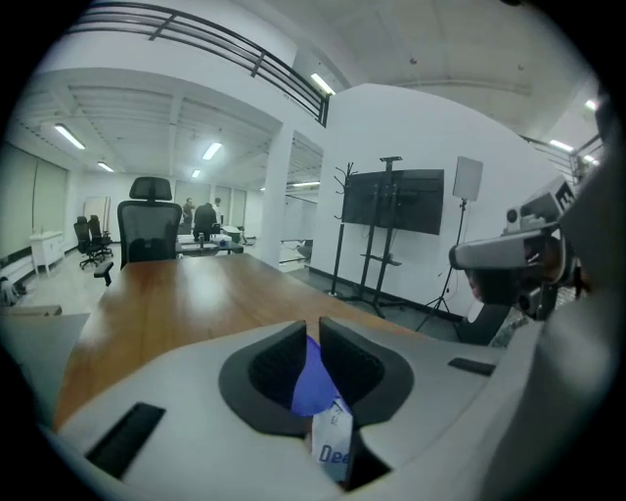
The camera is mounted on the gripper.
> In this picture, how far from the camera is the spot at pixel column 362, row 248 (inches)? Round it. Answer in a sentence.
The distance between the lens and the spot at pixel column 362, row 248 is 81 in.
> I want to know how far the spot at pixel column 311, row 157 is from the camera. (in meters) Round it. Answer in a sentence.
The distance between the lens and the spot at pixel column 311, row 157 is 3.17 m.
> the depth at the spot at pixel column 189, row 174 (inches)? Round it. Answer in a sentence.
The distance between the lens and the spot at pixel column 189, row 174 is 140 in.
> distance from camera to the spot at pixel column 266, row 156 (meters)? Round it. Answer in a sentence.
The depth of the spot at pixel column 266, row 156 is 3.12 m.
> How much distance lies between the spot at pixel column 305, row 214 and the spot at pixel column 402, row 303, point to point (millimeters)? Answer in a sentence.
The real-world distance between the spot at pixel column 305, row 214 and the spot at pixel column 402, row 303 is approximately 2362 mm.
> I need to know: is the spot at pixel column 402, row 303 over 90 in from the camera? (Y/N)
N
